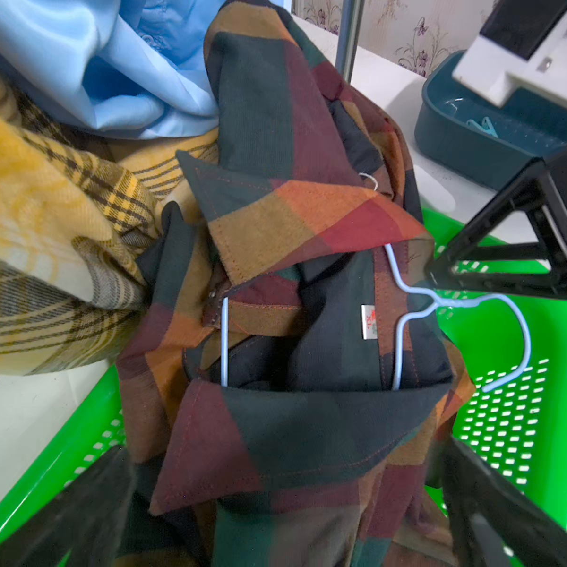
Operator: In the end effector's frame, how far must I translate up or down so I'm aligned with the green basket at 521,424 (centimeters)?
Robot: 8.6 cm down
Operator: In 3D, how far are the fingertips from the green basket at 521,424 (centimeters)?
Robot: approx. 19.5 cm
